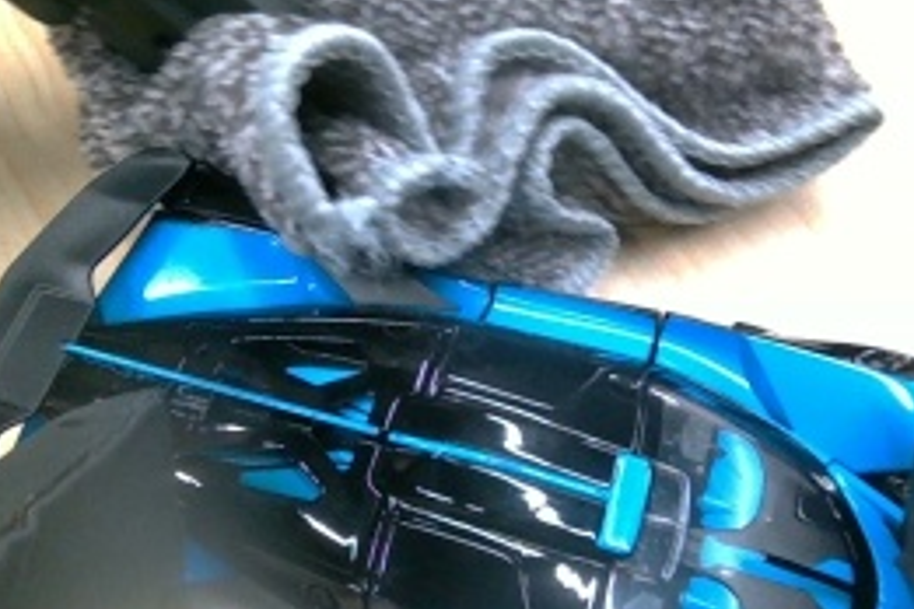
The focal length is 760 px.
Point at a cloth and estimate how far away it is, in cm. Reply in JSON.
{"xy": [492, 106], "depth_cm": 11.1}
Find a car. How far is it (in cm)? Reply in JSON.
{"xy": [541, 502], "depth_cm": 8.8}
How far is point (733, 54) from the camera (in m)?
0.121
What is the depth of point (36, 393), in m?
0.101
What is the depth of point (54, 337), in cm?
10.4
